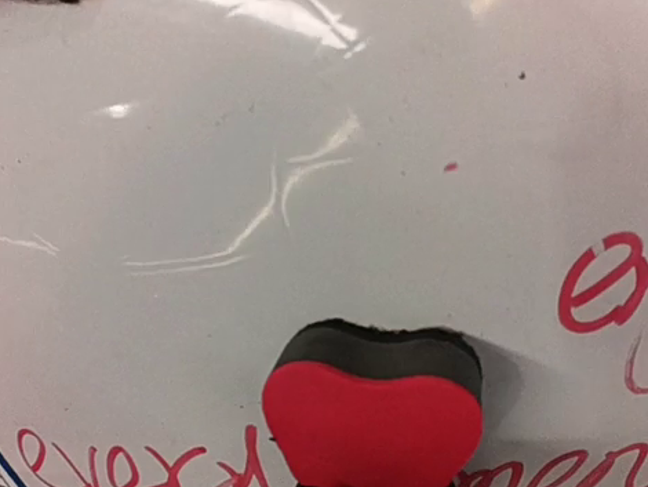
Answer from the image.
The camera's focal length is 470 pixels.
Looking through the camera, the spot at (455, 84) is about 6.8 centimeters away.
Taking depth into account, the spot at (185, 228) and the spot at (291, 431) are 4.2 centimeters apart.
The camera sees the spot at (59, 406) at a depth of 12.2 centimeters.
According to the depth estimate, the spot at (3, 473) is 21.7 centimeters from the camera.
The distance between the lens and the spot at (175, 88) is 7.7 centimeters.
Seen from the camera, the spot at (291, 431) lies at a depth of 7.9 centimeters.
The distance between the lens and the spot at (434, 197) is 7.6 centimeters.
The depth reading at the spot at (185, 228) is 8.8 centimeters.
